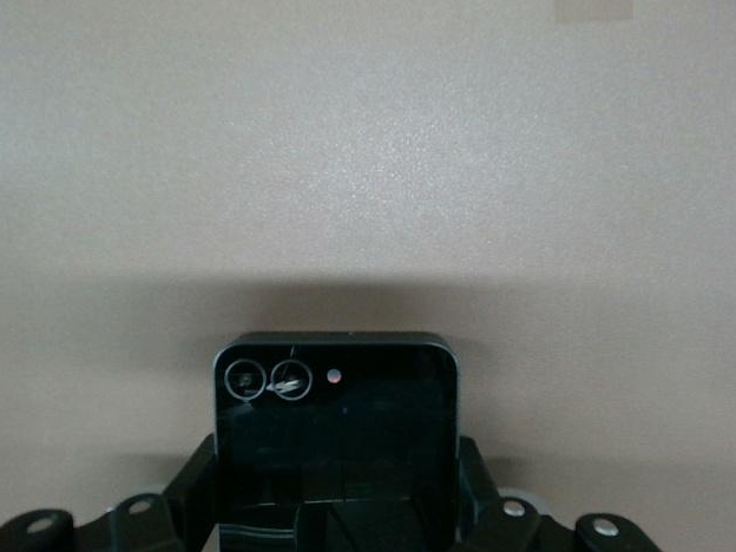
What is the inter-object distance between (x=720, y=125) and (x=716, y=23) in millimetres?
29

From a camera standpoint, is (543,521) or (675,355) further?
(675,355)

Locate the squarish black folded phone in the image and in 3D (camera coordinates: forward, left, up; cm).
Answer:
[334, 441], at (12.5, 0.9, -4.6)

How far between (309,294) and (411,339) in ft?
0.12

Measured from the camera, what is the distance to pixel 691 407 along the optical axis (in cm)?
14.4

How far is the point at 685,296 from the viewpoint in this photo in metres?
0.14

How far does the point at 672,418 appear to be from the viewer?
14.5cm

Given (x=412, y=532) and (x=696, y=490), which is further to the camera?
(x=696, y=490)

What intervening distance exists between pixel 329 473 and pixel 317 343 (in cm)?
3.6

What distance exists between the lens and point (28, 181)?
141 millimetres

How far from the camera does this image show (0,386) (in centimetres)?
14.7

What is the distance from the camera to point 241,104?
5.46 inches

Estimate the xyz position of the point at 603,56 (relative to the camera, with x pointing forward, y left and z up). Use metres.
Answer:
(0.136, -0.070, 0.066)

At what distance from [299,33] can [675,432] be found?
17.2cm

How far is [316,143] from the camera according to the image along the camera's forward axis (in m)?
0.14

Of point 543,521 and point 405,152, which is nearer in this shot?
point 543,521

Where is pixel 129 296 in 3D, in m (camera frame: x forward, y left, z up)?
(0.144, 0.075, -0.007)

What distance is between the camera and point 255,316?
0.14 meters
